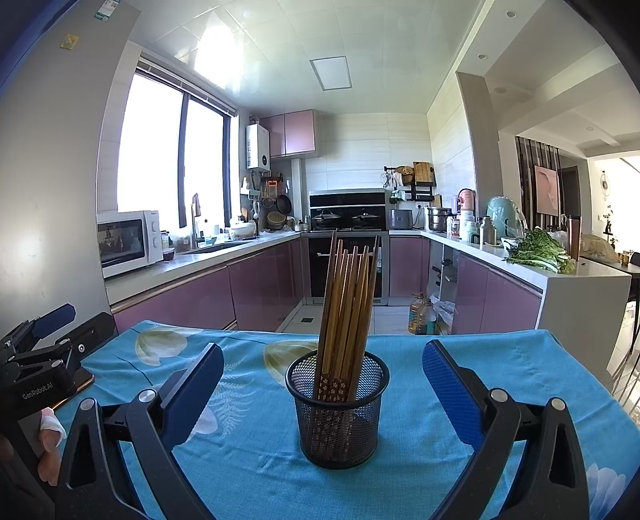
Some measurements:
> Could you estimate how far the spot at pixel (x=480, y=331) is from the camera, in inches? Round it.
38
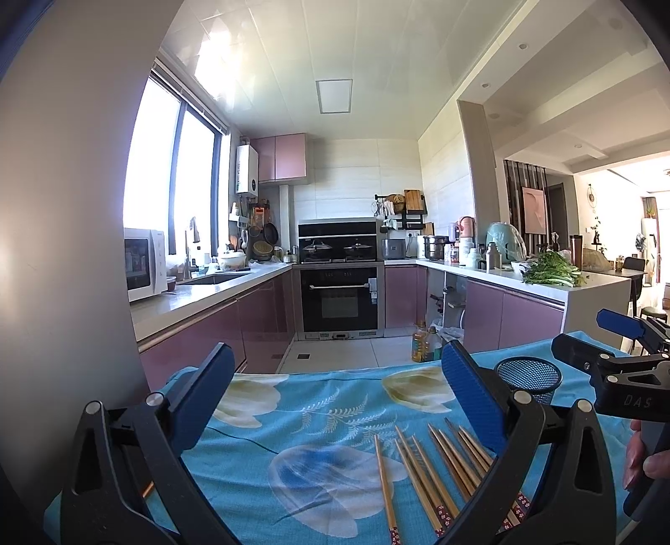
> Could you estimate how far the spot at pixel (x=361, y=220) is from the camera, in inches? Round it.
113
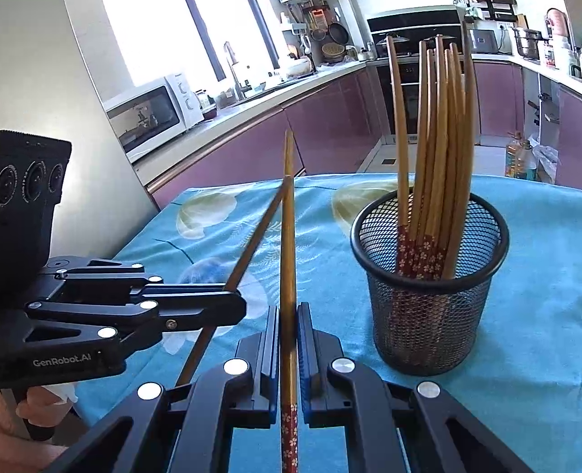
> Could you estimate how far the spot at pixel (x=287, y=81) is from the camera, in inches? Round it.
72
